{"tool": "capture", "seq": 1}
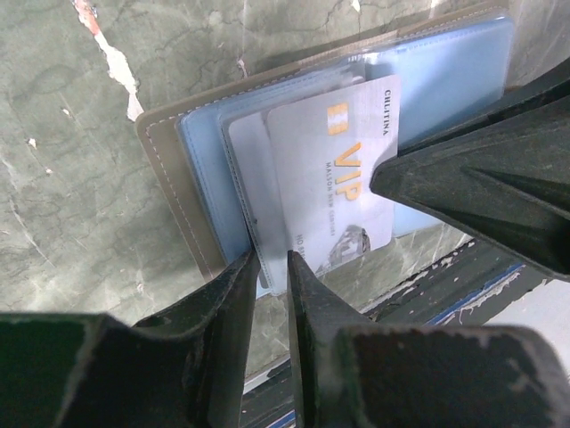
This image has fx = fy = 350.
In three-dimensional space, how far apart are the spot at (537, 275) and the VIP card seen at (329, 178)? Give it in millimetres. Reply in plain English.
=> My estimate is 271 mm.
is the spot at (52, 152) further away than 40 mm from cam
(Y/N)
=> Y
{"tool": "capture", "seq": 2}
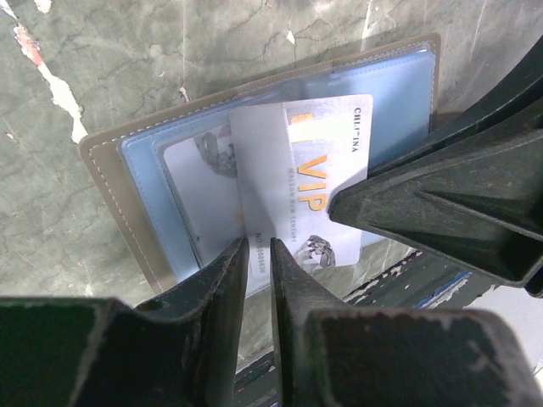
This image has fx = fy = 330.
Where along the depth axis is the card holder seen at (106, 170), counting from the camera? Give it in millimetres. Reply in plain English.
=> Looks like 119 mm.
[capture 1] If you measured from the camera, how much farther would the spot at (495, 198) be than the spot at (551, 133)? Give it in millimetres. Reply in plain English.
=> About 21 mm further away.
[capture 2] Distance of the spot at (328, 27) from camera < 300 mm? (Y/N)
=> Y
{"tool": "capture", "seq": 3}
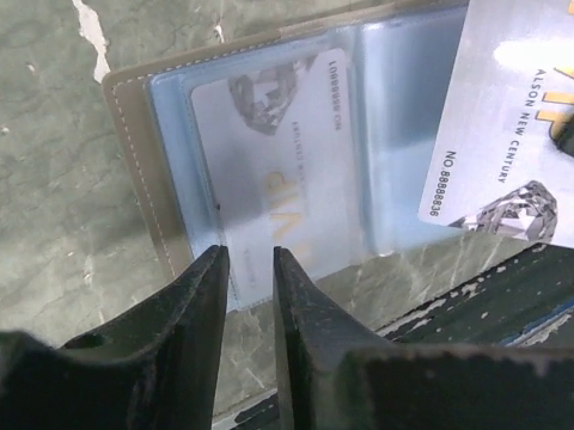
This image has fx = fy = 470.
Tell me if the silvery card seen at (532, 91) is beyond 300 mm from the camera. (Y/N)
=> N
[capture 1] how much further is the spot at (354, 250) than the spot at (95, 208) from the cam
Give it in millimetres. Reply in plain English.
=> The spot at (354, 250) sits 52 mm further back.
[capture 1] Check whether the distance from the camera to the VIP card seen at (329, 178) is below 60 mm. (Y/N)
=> N
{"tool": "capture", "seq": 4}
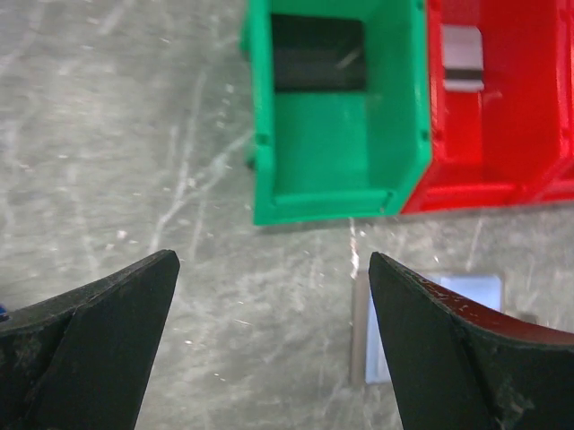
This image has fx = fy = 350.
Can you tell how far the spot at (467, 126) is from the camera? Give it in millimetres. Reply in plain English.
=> 335 mm from the camera.
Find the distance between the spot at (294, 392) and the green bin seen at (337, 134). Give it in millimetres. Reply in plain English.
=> Around 230 mm.
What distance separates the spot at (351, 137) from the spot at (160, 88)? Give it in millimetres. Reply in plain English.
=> It comes to 164 mm.
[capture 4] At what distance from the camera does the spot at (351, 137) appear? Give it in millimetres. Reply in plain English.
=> The camera is 310 mm from the spot at (351, 137).
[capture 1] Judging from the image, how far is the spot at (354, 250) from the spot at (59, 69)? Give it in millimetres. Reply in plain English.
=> Around 135 mm.
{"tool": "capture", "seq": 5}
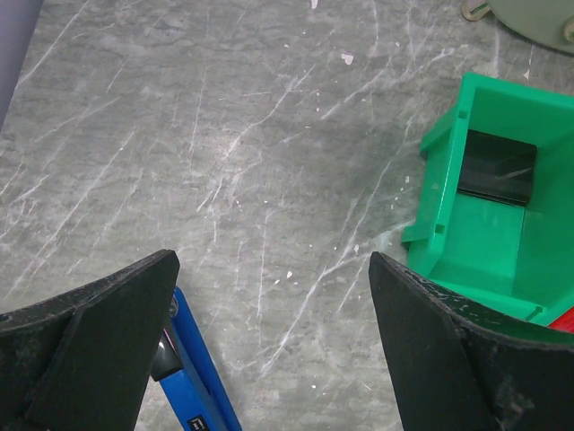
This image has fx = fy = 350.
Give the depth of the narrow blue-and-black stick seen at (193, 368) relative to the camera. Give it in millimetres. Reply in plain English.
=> Somewhere near 289 mm.
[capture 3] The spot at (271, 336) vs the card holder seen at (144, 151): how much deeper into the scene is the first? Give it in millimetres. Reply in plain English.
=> Estimated 62 mm.
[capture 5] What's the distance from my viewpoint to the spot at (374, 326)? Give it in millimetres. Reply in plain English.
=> It's roughly 320 mm from the lens.
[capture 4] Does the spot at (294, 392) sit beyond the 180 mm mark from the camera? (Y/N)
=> Y
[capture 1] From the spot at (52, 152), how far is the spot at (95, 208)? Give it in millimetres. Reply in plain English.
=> 23 mm
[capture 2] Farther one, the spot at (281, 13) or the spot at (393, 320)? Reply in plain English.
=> Farther: the spot at (281, 13)
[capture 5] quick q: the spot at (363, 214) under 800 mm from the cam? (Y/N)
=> Y
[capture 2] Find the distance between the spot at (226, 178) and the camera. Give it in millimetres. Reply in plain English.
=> It's about 131 mm away.
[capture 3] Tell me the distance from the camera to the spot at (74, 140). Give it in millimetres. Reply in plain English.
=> Looks like 140 mm.
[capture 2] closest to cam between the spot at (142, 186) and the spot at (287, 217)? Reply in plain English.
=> The nearer one is the spot at (142, 186).
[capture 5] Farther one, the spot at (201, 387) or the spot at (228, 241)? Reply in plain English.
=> The spot at (228, 241) is the more distant one.
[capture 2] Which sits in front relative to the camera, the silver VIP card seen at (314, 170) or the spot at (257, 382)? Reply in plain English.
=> Pretty sure it's the silver VIP card seen at (314, 170).
